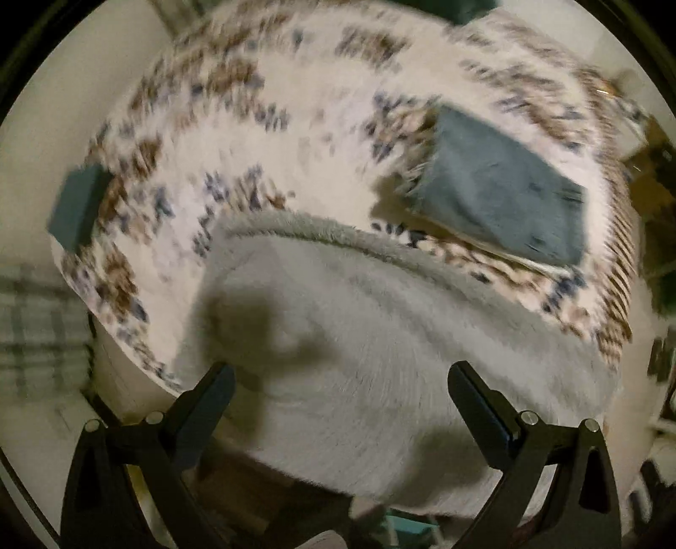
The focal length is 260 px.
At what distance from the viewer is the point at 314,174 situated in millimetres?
386

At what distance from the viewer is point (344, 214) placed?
1.230 feet

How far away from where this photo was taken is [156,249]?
1.363ft

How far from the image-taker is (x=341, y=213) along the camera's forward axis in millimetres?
376

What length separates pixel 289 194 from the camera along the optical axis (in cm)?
39.1

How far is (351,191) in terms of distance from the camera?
14.77 inches

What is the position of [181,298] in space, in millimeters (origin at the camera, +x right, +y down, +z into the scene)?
(-282, 21, 403)

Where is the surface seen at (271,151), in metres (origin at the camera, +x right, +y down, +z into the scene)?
(-0.118, -0.239, 0.402)

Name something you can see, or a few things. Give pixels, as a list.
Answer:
- floral bedspread (237, 127)
- fluffy grey towel (380, 346)
- small teal folded cloth (511, 194)

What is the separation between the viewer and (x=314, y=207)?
383 millimetres

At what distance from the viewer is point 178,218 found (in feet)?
1.364
